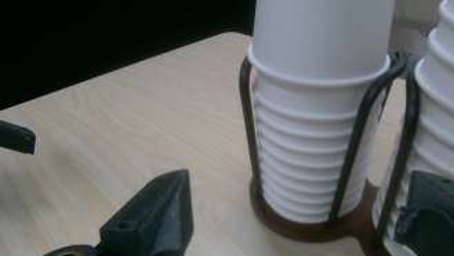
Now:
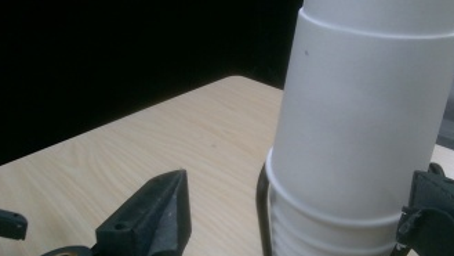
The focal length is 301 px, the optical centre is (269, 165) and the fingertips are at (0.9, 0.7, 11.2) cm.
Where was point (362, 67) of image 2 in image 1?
out of view
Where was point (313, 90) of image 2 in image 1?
out of view
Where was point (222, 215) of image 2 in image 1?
[216, 142]
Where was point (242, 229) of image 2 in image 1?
[232, 151]
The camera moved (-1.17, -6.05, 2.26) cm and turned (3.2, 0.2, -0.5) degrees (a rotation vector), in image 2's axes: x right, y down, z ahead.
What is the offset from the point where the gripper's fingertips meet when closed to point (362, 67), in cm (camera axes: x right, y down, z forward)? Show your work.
In image 1: out of view, so can't triangulate
Estimated depth ≈ 10.8 cm
Right of the camera = (x − centre x) × depth ÷ focal length = (362 − 269) × 10.8 ÷ 301 = 3.3 cm
Down from the camera = (y − centre y) × depth ÷ focal length = (67 − 165) × 10.8 ÷ 301 = -3.5 cm
Offset = (right, down, depth) − fingertips = (3.3, -3.5, 10.8) − (0.9, 0.7, 11.2) = (2.4, -4.2, -0.4) cm
Between the fingers? no
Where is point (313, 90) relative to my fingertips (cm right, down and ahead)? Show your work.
In image 1: out of view, so can't triangulate
Estimated depth ≈ 12.4 cm
Right of the camera = (x − centre x) × depth ÷ focal length = (313 − 269) × 12.4 ÷ 301 = 1.8 cm
Down from the camera = (y − centre y) × depth ÷ focal length = (90 − 165) × 12.4 ÷ 301 = -3.1 cm
Offset = (right, down, depth) − fingertips = (1.8, -3.1, 12.4) − (0.9, 0.7, 11.2) = (0.9, -3.8, 1.2) cm
Between the fingers? no
